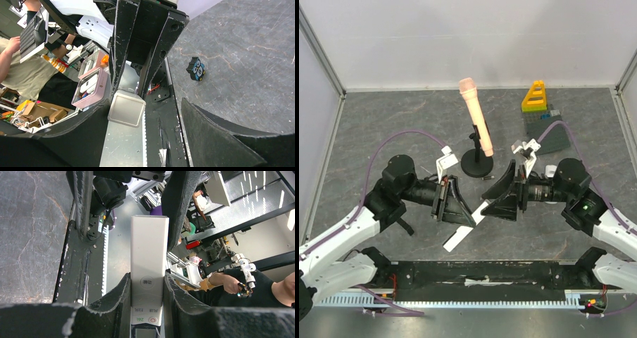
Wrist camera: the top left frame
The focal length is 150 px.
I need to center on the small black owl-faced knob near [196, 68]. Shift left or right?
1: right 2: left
1

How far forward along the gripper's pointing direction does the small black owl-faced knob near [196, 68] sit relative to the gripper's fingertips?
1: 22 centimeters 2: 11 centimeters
1

